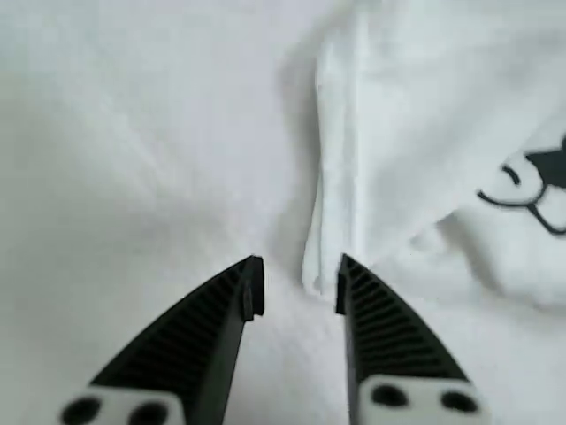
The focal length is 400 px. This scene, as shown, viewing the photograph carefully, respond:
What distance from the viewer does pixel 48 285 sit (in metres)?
0.214

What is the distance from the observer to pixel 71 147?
18.8cm

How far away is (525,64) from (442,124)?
0.127 feet

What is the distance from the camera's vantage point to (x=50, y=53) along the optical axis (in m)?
0.174

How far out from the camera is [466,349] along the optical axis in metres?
0.203

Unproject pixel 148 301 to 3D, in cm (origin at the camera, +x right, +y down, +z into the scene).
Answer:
(-6.6, 4.9, 21.2)

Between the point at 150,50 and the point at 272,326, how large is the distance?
14.3 centimetres

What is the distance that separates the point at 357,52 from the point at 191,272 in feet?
0.424

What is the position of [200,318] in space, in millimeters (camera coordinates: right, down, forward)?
(-19, 28, 102)

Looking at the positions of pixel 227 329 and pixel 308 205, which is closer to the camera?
pixel 227 329

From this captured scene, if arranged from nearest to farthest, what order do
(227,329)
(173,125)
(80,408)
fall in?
(80,408)
(227,329)
(173,125)

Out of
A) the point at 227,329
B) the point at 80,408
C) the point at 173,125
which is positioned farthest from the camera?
the point at 173,125

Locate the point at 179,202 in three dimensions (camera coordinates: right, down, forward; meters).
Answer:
(-0.045, -0.002, 0.192)

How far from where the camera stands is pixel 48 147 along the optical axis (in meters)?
0.188

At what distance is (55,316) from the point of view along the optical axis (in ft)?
0.723

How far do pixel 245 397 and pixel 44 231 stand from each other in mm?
139

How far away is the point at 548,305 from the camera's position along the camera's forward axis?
19.0cm

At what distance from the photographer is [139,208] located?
195mm

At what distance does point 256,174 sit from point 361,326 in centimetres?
10.3

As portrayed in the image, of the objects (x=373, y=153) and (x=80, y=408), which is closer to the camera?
(x=80, y=408)

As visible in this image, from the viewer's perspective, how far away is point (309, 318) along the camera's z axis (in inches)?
8.12

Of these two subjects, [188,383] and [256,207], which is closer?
[188,383]

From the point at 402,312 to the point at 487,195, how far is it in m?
0.105
